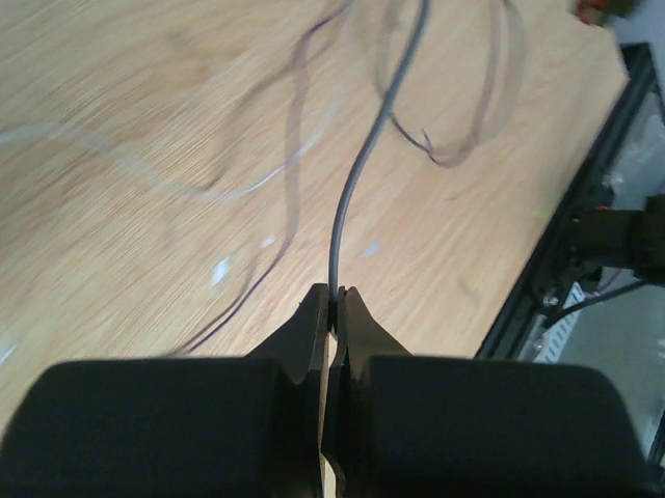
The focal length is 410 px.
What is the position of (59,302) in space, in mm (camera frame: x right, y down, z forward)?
(-134, 26, 198)

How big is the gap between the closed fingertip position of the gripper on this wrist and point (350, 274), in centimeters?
14.8

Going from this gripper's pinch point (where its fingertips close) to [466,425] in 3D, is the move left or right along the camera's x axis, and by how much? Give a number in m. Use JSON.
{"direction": "right", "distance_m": 0.016}

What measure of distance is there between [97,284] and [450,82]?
11.92 inches

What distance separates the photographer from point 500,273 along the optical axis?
39.9 centimetres

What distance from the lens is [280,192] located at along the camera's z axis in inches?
10.25

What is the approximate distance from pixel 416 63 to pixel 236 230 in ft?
0.64

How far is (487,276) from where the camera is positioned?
1.274ft

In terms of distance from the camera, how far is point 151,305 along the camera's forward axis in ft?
0.73

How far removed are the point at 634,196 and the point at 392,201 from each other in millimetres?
426

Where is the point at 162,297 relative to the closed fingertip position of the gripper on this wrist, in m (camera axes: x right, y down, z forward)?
(-0.088, 0.008, 0.075)

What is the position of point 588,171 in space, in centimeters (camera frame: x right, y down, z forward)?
(29.9, -9.2, 47.1)

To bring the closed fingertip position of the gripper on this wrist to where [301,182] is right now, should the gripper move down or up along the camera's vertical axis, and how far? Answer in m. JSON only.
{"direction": "up", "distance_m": 0.063}

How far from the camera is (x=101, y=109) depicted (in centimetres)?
20.2

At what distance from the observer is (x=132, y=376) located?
0.03 m

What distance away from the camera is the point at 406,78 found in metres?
0.31

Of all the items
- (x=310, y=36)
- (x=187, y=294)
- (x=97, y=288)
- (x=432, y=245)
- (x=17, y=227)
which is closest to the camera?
(x=17, y=227)

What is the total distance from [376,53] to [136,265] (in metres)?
0.22

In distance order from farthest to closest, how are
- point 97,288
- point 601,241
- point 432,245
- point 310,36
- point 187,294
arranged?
point 601,241 > point 432,245 > point 310,36 > point 187,294 > point 97,288

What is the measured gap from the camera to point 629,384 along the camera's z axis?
0.59 metres

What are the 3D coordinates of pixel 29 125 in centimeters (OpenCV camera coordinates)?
(-14.1, -5.8, 18.7)

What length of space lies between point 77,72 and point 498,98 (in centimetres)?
33.8

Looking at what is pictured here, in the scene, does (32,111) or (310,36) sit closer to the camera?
(32,111)

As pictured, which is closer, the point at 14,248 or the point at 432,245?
the point at 14,248

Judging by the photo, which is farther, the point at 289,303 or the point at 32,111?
the point at 289,303

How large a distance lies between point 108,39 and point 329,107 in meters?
0.13

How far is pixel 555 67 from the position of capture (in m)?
0.43
